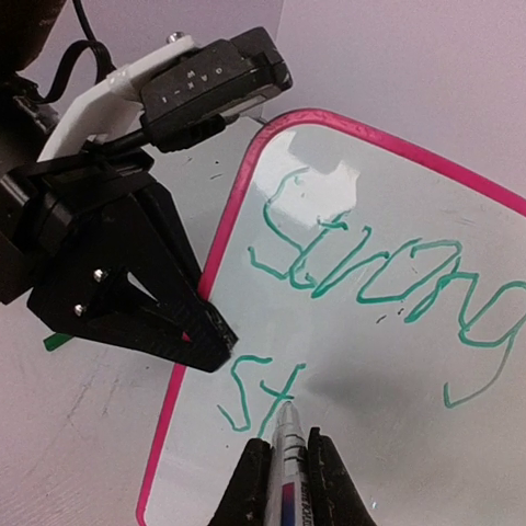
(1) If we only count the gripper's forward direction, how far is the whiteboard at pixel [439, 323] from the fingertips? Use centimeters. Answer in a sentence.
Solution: The approach depth from the fingertips to the whiteboard at pixel [439, 323] is about 5.1 centimeters.
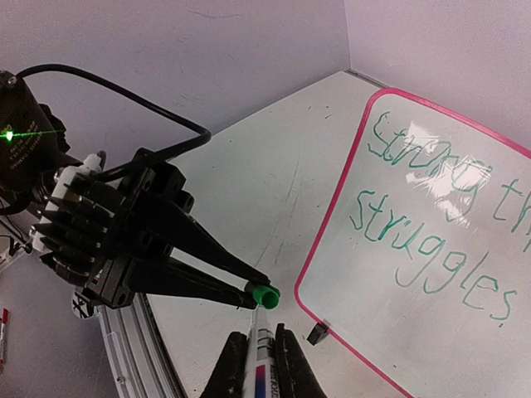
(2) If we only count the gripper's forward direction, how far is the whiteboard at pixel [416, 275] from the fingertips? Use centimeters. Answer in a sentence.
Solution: The approach depth from the fingertips to the whiteboard at pixel [416, 275] is about 11.6 centimeters.
